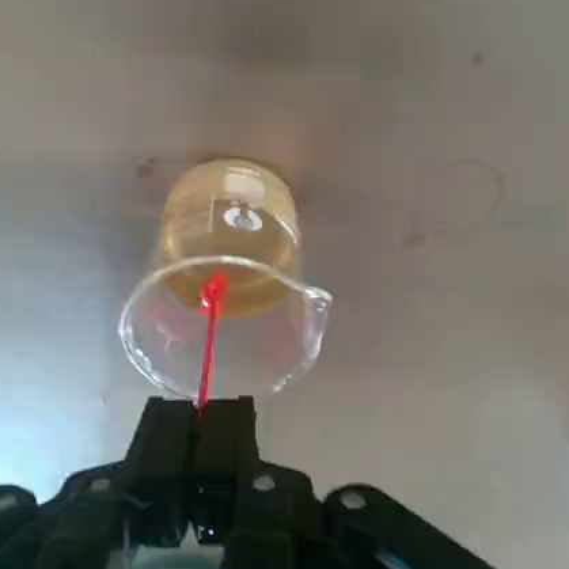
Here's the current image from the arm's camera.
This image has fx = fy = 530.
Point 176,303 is 5.0cm above the table.
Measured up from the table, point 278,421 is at 0.0cm.
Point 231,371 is 7.8cm above the table.
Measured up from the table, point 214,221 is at 6.1cm.
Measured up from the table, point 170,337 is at 7.2cm.
